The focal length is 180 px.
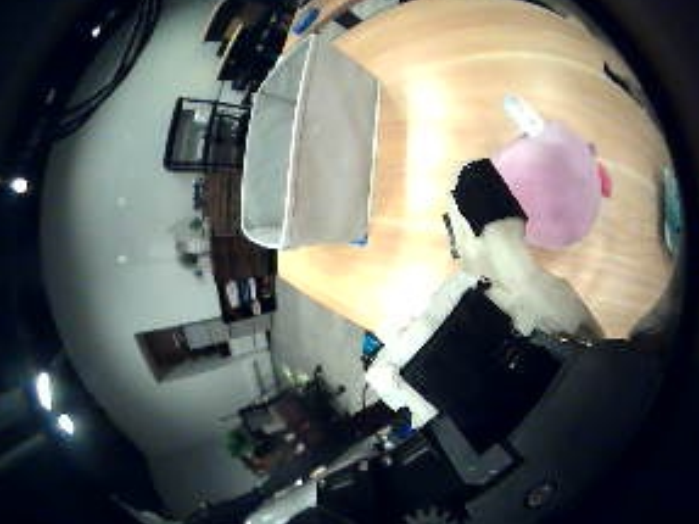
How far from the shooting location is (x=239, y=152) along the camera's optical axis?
1891mm

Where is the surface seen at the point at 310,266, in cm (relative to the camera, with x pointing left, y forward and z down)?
(10.0, 46.3, 1.3)

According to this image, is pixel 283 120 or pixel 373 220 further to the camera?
pixel 283 120

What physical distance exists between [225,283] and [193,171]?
1467 mm

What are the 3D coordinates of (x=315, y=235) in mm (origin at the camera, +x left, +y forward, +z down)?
(47, 245, -36)

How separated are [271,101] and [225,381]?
3785 mm

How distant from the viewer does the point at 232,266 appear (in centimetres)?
199.1

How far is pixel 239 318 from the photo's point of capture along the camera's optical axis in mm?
2264

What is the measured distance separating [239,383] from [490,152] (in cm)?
404.4

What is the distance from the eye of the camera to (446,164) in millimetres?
208

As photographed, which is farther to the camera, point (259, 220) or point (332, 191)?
point (259, 220)

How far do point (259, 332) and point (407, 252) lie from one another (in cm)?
308.8

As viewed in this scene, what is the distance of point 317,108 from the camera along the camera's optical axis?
0.187 meters

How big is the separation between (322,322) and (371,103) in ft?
5.894

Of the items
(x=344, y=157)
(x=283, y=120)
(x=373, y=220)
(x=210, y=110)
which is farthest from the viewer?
(x=210, y=110)

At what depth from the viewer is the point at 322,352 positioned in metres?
1.863

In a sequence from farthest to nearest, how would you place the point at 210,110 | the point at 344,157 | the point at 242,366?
1. the point at 242,366
2. the point at 210,110
3. the point at 344,157

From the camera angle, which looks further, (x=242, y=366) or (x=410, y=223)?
(x=242, y=366)

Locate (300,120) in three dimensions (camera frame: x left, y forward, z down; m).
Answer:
(0.058, 0.177, -0.168)

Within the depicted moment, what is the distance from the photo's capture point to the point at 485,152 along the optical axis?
0.555 feet

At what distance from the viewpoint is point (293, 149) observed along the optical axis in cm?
18.4

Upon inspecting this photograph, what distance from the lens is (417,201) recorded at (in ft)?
0.813

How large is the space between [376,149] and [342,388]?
2058mm
